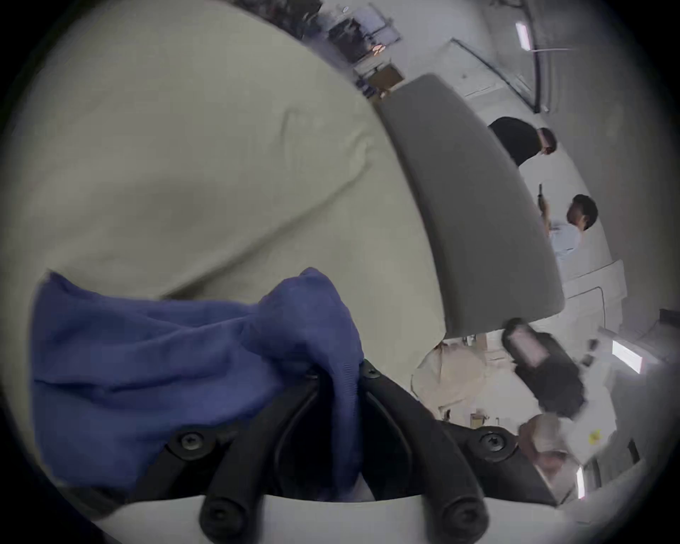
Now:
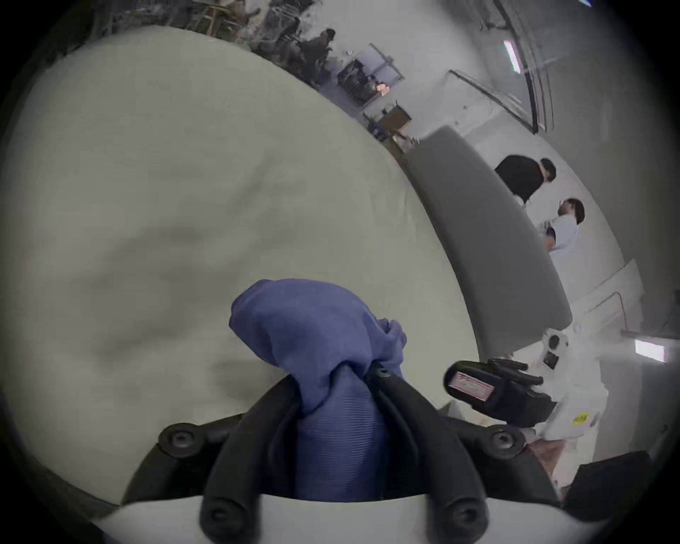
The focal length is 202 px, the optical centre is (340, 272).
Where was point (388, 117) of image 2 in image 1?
[379, 74]
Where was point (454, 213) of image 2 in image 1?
[430, 159]
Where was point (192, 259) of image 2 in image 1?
out of view
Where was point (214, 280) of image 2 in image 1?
out of view
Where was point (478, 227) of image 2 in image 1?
[457, 177]
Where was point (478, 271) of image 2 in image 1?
[453, 228]
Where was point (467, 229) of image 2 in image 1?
[443, 178]
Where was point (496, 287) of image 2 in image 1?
[475, 250]
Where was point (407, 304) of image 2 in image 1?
[306, 246]
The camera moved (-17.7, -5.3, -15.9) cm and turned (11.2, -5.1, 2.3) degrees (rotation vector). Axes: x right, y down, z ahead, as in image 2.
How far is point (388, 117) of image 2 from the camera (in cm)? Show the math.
In image 1: (379, 74)
Lens distortion: too large to triangulate
Estimated depth ≈ 420.1 cm
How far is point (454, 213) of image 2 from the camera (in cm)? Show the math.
In image 1: (430, 159)
Lens distortion: too large to triangulate
Estimated depth ≈ 100.1 cm
